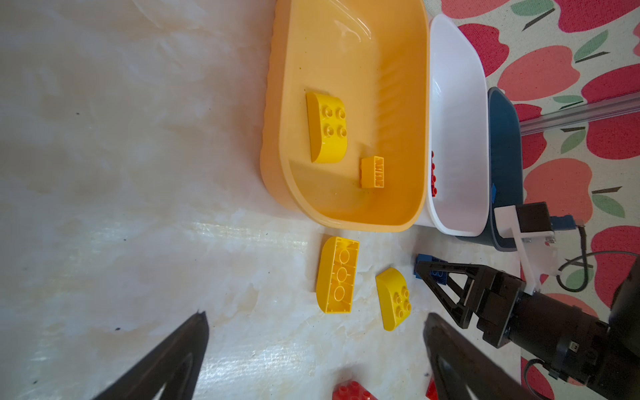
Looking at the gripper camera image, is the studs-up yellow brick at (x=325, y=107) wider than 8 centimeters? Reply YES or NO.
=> NO.
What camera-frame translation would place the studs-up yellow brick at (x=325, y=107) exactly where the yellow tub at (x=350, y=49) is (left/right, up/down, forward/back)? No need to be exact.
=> 3 centimeters right, 8 centimeters up, 5 centimeters forward.
